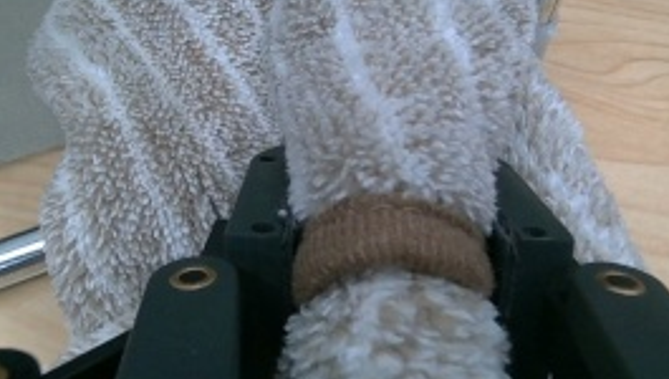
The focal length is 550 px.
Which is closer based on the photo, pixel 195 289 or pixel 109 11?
pixel 195 289

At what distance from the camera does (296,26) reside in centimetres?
9.9

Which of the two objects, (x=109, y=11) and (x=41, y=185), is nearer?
(x=109, y=11)

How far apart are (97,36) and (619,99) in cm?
13.3

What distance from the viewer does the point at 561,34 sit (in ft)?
0.544

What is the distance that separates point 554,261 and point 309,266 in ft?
0.109

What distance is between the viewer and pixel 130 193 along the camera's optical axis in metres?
0.089

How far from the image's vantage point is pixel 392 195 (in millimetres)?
76

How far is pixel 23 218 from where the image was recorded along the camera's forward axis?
0.406 feet

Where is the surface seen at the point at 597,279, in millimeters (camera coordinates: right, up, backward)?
(34, -12, -71)

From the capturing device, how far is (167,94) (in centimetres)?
9.8

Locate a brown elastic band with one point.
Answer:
[390,243]

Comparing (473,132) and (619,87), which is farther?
(619,87)

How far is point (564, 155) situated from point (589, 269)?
1.27 inches

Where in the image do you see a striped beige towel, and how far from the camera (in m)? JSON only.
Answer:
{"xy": [390, 61], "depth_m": 0.088}

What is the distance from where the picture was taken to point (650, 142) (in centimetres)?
14.3

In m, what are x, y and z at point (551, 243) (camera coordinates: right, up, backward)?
(0.029, -0.007, -0.075)

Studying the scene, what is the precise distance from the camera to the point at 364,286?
70 mm

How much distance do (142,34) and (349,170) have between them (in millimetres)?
52
